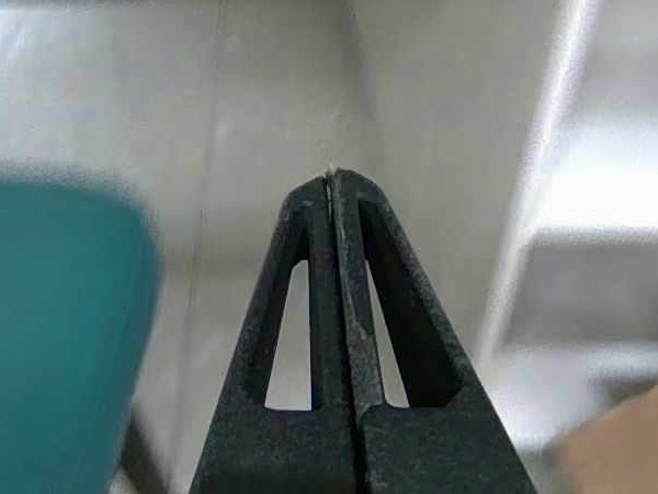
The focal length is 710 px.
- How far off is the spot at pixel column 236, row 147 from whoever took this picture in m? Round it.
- 1.5 metres
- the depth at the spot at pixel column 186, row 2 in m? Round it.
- 2.0 metres
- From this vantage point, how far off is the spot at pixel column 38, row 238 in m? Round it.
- 0.4 metres
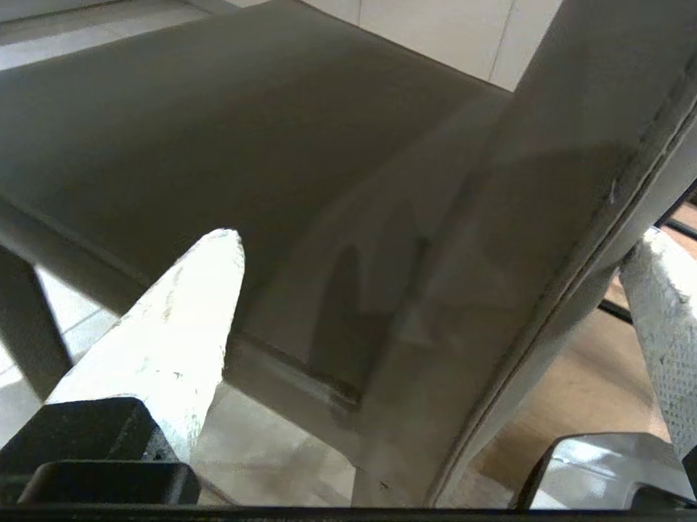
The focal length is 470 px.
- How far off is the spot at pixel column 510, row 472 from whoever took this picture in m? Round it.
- 0.8 metres
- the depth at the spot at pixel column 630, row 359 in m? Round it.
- 1.0 metres
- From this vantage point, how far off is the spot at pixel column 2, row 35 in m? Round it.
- 1.6 metres
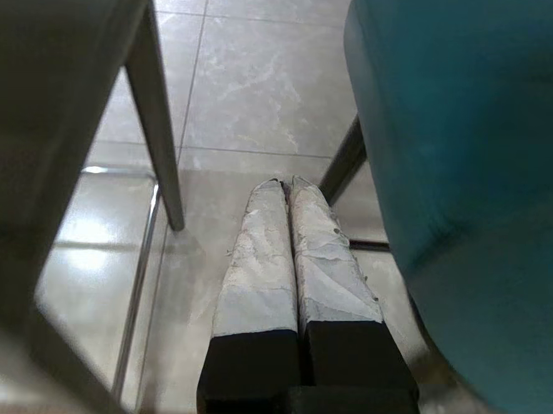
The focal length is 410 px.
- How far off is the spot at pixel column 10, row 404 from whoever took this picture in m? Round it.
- 0.6 metres
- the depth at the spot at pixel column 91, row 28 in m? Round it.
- 0.3 metres
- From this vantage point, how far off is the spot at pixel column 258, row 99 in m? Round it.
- 1.1 metres
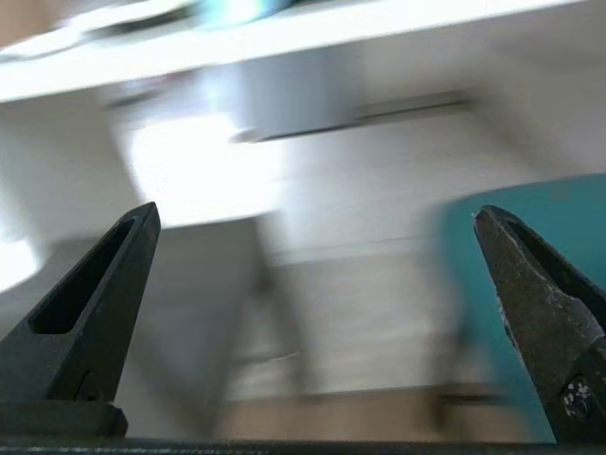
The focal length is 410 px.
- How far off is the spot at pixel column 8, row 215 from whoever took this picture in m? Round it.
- 0.7 metres
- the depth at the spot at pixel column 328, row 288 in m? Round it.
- 1.3 metres
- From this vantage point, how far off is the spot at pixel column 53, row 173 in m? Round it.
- 0.9 metres
